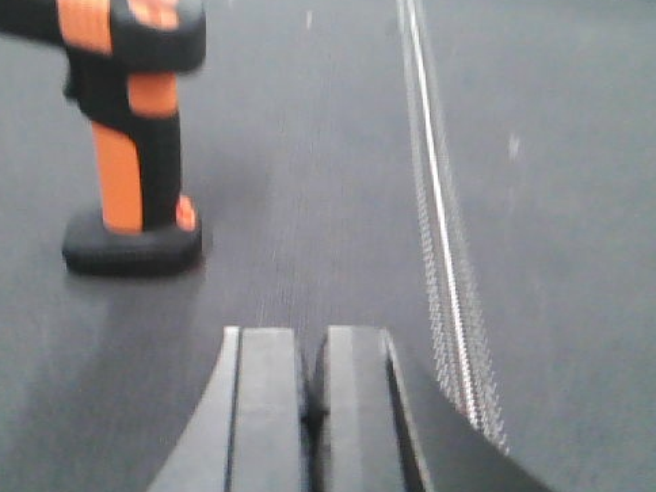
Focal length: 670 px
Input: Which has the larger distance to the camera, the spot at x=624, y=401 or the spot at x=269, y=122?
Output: It would be the spot at x=269, y=122.
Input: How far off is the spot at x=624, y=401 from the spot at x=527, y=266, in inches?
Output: Around 4.0 in.
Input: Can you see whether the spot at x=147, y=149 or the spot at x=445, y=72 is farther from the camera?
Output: The spot at x=445, y=72 is the more distant one.
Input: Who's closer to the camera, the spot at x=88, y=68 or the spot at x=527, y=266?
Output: the spot at x=88, y=68
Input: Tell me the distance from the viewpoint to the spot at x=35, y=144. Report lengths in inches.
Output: Roughly 19.0 in.
